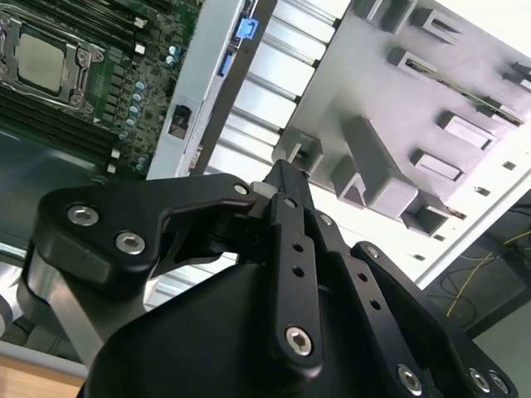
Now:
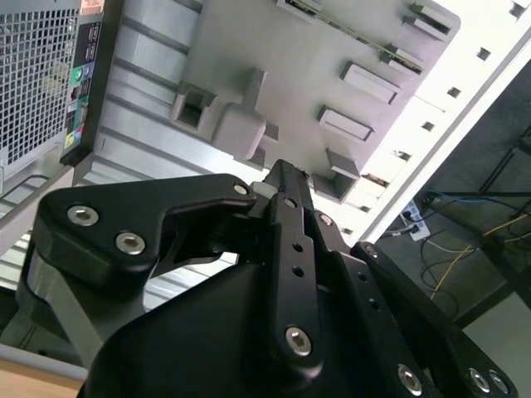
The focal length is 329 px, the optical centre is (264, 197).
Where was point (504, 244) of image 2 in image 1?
[523, 252]
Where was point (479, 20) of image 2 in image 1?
out of view
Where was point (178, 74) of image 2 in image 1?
[287, 120]
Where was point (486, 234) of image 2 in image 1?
[507, 242]
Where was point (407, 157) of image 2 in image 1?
[486, 192]
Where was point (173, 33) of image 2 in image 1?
[290, 86]
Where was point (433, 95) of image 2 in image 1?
[519, 140]
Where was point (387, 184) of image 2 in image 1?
[464, 216]
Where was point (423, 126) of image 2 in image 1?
[504, 165]
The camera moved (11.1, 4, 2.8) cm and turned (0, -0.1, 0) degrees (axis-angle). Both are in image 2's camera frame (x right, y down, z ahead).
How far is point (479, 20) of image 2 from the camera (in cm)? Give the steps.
Match in image 1: out of view, so can't triangulate
Estimated depth: about 29.5 cm
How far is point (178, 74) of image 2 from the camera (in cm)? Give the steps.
Match in image 1: (287, 120)
Lens distortion: small
With the camera's turn undone = (287, 120) rotated by (0, 0.1, 0) degrees = (288, 120)
Disparity in x = 288 - 178 = 110 px
Pixels from centre = 288 - 264 = 24 px
Depth = (focal length * move right - pixels from centre * move ahead) / disparity = (329 * 11.1 - 24 * 2.8) / 110 = (3651.9 - 67.2) / 110 = 3584.7 / 110 = 32.6 cm
